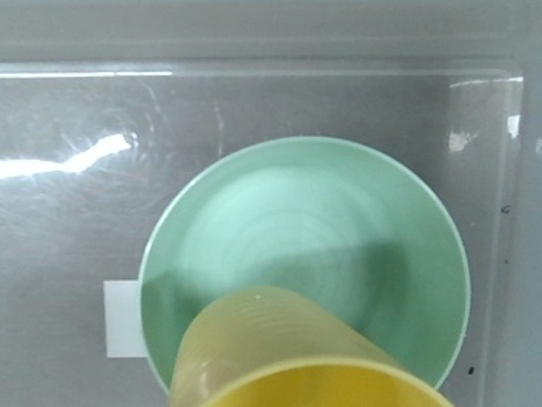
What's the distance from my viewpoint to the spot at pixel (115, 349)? I'd say 25.4 centimetres.
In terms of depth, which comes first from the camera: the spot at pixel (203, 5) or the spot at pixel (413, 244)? I'd say the spot at pixel (203, 5).
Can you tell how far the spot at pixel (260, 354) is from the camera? It's 14.5 centimetres away.
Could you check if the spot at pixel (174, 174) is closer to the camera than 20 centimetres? Nope
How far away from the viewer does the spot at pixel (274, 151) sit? Depth: 23.3 centimetres.
